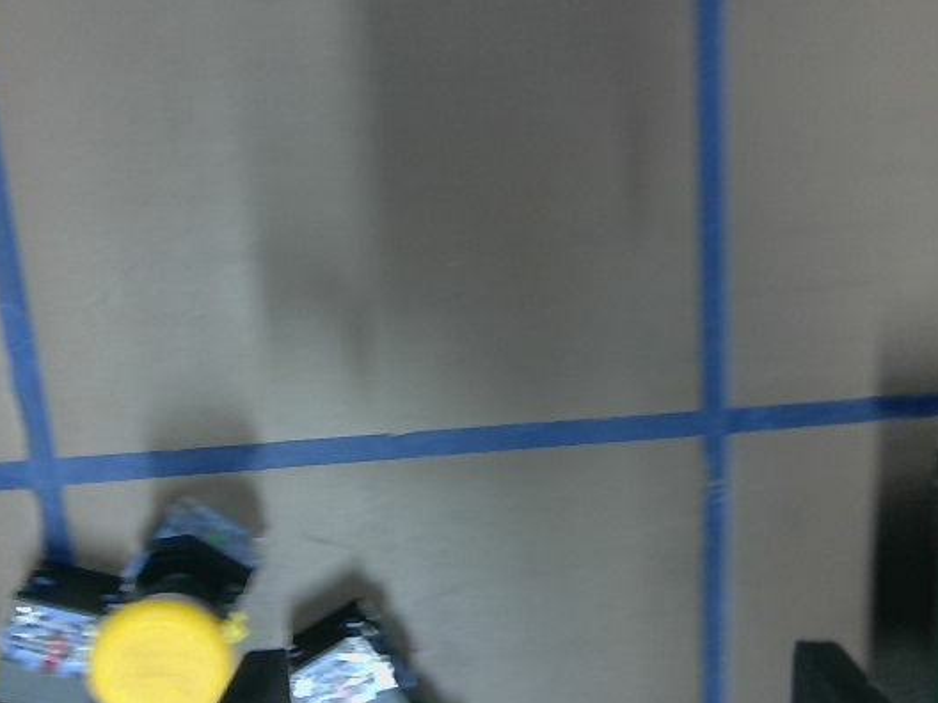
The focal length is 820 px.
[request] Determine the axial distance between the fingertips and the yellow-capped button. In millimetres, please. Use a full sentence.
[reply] Moving straight along its axis, the tool tip reaches the level of the yellow-capped button after 61 mm.
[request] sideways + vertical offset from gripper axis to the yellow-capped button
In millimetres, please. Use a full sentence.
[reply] For a straight-on approach to the yellow-capped button, shift the end effector 98 mm to the left and 34 mm down.
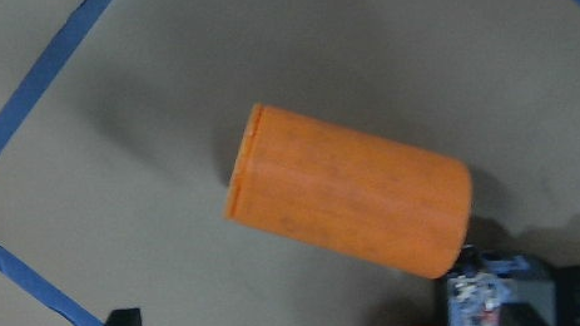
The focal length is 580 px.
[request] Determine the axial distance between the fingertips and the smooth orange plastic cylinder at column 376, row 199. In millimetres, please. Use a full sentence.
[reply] Moving straight along its axis, the tool tip reaches the level of the smooth orange plastic cylinder at column 376, row 199 after 39 mm.
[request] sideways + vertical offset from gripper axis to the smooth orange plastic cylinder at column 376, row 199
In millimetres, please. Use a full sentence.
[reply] For a straight-on approach to the smooth orange plastic cylinder at column 376, row 199, shift the end effector 23 mm to the right and 23 mm up.
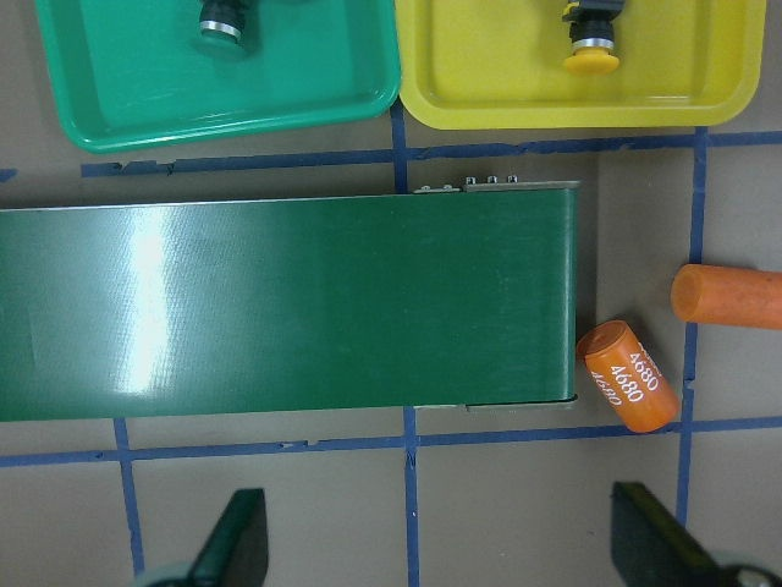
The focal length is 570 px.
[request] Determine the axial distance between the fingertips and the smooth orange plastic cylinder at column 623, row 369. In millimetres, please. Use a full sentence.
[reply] Moving straight along its axis, the tool tip reaches the level of the smooth orange plastic cylinder at column 623, row 369 after 270 mm.
